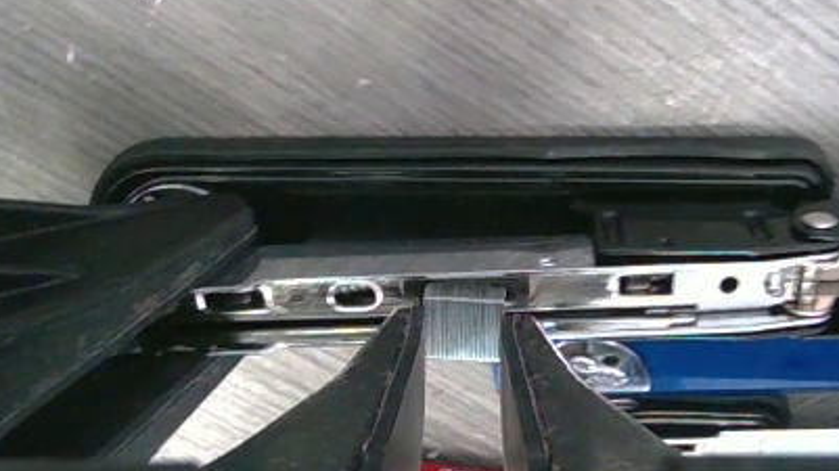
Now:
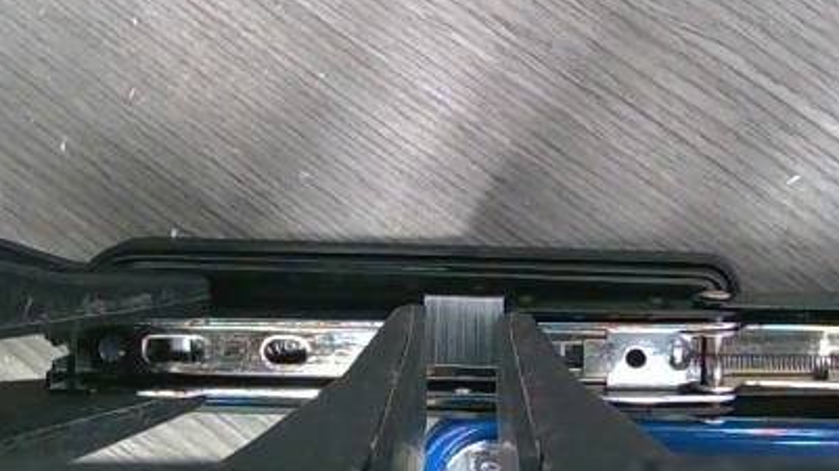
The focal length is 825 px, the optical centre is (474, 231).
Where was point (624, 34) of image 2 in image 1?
out of view
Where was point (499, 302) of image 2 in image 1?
moved
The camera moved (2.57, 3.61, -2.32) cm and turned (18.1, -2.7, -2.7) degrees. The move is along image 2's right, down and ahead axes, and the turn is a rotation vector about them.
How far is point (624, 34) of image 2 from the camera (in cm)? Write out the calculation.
Match in image 1: out of view, so can't triangulate
Depth by eye ≈ 18.0 cm
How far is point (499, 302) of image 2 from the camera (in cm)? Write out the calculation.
Match in image 1: it moved, so can't triangulate
Depth by eye ≈ 16.9 cm
